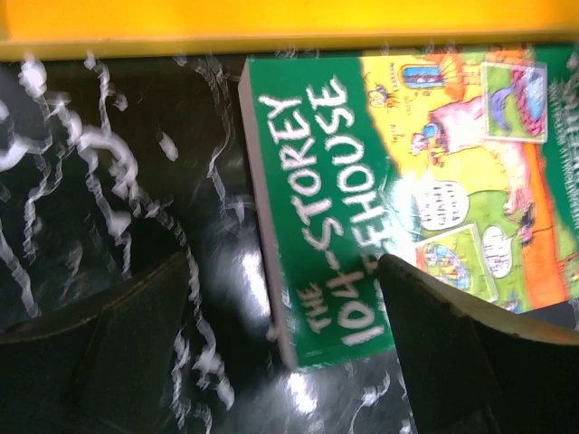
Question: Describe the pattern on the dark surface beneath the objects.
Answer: White marble-like veins

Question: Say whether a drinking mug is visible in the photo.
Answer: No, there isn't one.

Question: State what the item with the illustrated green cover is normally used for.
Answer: Reading

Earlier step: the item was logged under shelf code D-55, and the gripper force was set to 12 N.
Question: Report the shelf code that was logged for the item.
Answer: The logged shelf code was D-55.

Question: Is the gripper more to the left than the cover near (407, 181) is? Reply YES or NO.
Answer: YES

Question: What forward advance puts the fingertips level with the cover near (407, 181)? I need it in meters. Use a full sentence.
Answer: The along-axis distance from the fingertips to the cover near (407, 181) works out to 0.034 m.

